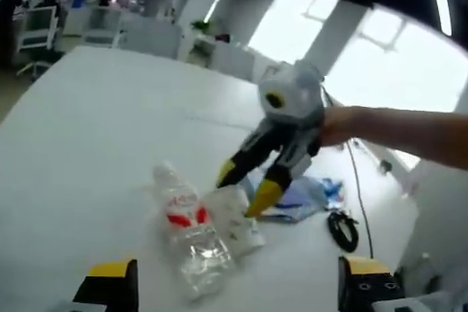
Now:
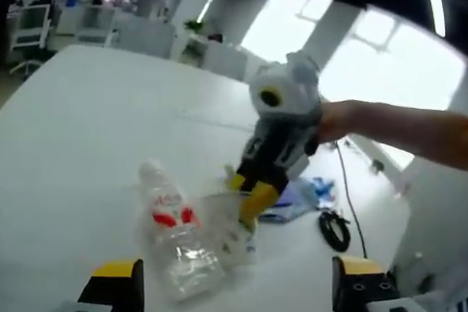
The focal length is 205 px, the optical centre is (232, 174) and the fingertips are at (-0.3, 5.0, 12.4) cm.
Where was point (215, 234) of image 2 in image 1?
[228, 234]
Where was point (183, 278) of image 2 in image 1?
[196, 277]
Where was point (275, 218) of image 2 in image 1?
[285, 218]
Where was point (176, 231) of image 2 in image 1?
[191, 231]
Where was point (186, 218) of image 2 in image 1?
[200, 218]
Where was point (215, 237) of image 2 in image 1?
[227, 236]
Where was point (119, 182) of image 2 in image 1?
[130, 183]
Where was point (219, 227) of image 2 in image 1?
[231, 227]
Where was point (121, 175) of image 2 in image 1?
[132, 176]
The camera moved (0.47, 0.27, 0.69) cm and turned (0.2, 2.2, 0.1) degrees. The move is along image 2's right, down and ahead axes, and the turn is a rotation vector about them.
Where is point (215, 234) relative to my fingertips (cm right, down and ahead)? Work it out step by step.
In image 1: (228, 234)
Lens distortion: small
With the camera's turn undone = (228, 234) rotated by (-0.2, -2.2, -0.1) degrees = (220, 235)
Shift in x = 220 - 215 = 5 px, too small to triangulate
Depth by eye ~ 22.1 cm
Right of the camera ~ -1.9 cm
Down from the camera ~ 6.8 cm
Offset = (right, down, depth) - fingertips = (-1.9, 6.8, 22.1) - (-0.3, 5.0, 12.4) = (-1.6, 1.8, 9.7) cm
Is that point where the fingertips would close? no
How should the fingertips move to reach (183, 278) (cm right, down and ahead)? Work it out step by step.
In image 1: (196, 277)
Lens distortion: too large to triangulate
Depth by eye ~ 18.7 cm
Right of the camera ~ -5.0 cm
Down from the camera ~ 10.8 cm
Offset = (right, down, depth) - fingertips = (-5.0, 10.8, 18.7) - (-0.3, 5.0, 12.4) = (-4.7, 5.8, 6.3) cm
Is that point where the fingertips would close? no
